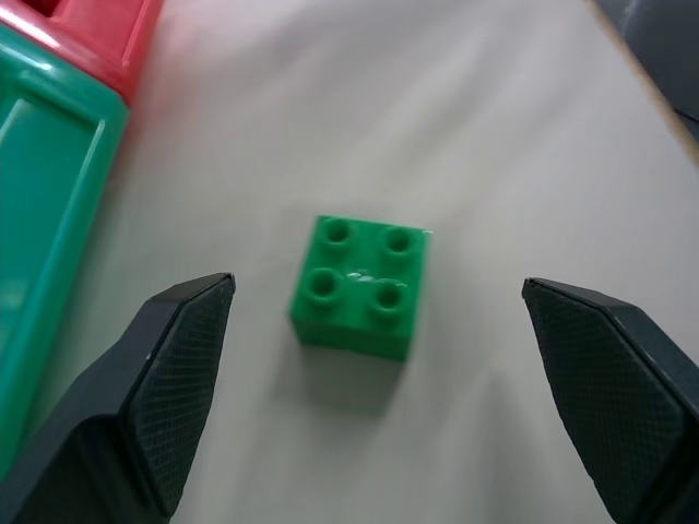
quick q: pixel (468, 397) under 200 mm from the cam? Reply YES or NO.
YES.
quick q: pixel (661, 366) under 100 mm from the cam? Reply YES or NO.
YES.
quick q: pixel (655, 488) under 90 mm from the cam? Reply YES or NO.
YES.
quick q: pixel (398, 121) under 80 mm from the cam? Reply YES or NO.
NO.
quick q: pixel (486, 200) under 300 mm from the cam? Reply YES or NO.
YES.
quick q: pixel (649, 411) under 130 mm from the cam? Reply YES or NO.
YES.
